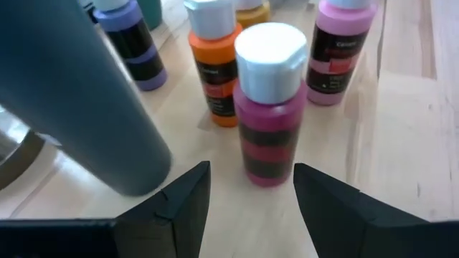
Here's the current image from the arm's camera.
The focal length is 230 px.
Query: The pink paint bottle near x=345, y=15 and the orange bottle near x=216, y=29: which one is farther from the gripper's fingertips?
Result: pink paint bottle
Query: Which is closer to the fingertips of the gripper in this image, the yellow bottle near x=259, y=16 or the purple bottle near x=118, y=16?
Result: yellow bottle
